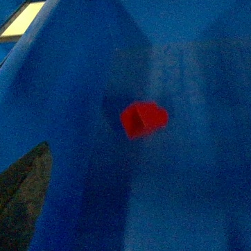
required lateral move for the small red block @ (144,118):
left
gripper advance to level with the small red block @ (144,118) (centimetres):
22.1
